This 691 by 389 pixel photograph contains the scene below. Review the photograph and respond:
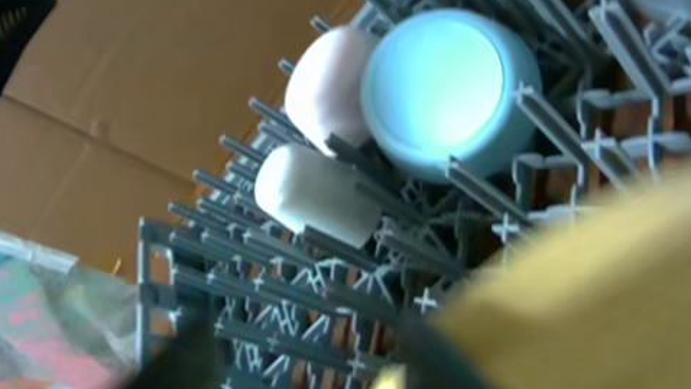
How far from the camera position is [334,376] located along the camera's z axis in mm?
372

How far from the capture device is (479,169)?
292mm

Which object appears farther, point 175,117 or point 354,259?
point 175,117

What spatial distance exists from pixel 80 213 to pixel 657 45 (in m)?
0.705

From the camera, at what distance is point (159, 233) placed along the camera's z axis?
558mm

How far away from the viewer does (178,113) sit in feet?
2.077

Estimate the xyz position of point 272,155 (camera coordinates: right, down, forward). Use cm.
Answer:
(-6.0, -3.2, 37.5)

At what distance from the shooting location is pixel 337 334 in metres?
0.389

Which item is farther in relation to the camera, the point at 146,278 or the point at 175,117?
the point at 175,117

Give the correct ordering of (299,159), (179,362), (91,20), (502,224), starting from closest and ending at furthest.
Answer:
(179,362) < (502,224) < (299,159) < (91,20)

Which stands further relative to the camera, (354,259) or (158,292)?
(158,292)

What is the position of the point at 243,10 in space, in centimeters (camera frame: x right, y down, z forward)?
(-13.2, -23.7, 58.6)

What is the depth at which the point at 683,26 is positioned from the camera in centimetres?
28.1

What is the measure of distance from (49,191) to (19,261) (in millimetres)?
140

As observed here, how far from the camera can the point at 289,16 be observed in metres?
0.611

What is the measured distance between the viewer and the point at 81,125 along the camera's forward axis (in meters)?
0.596

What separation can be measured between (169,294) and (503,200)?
0.371m

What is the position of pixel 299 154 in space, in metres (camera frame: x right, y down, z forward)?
(-0.036, -0.031, 0.358)

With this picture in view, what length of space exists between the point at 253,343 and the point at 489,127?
0.788ft

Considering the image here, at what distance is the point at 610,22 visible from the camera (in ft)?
0.788

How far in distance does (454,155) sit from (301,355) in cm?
19.5

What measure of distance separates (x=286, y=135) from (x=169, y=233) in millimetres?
212

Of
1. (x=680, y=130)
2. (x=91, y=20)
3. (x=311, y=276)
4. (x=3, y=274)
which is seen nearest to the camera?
(x=680, y=130)
